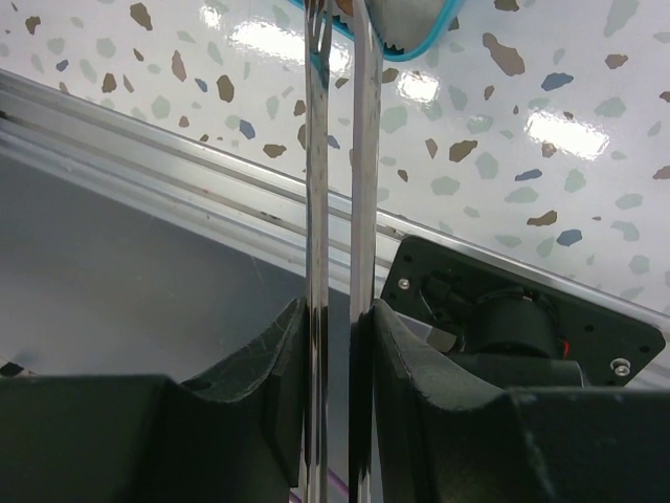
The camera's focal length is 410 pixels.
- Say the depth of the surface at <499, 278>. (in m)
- about 0.302 m
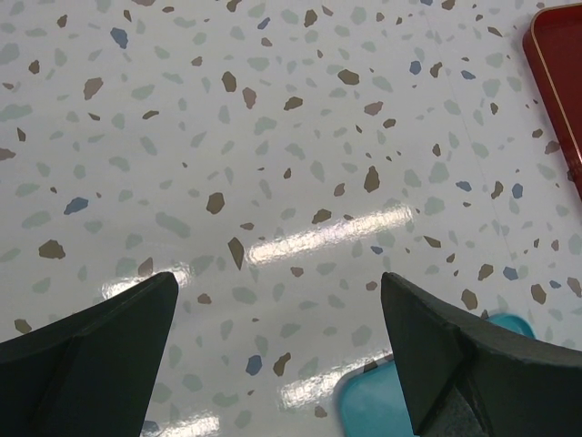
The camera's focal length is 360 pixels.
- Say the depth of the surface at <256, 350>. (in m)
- about 0.282 m
